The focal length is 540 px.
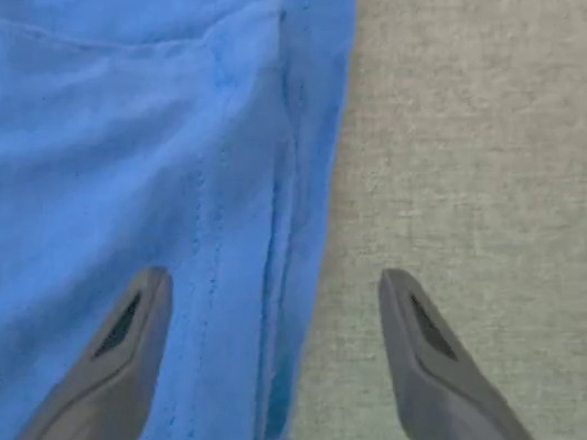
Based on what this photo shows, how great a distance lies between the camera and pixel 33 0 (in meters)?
0.138

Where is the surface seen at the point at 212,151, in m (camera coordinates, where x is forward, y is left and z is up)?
(0.117, 0.018, 0.015)

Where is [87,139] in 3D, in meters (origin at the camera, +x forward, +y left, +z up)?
(0.124, 0.048, 0.019)

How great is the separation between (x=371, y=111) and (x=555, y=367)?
73mm

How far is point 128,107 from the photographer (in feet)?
0.415

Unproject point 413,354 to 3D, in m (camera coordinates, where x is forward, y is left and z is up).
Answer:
(0.086, -0.019, -0.021)

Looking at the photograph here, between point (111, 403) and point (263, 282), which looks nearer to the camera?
point (111, 403)

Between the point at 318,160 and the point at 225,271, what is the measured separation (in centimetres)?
3.4

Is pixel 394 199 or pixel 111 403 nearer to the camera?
pixel 111 403

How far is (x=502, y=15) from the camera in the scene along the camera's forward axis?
138mm

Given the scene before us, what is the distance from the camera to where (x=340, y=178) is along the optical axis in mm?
132

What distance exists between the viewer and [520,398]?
0.408 feet

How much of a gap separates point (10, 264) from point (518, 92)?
4.93 inches

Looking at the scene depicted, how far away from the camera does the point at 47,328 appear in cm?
11.4

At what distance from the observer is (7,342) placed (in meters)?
0.113

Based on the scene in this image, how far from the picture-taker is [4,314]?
113 mm

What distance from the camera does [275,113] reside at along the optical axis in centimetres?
11.9

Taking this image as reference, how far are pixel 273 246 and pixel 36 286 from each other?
51 mm

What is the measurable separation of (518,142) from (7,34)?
126mm

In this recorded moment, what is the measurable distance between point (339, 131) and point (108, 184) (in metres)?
0.055
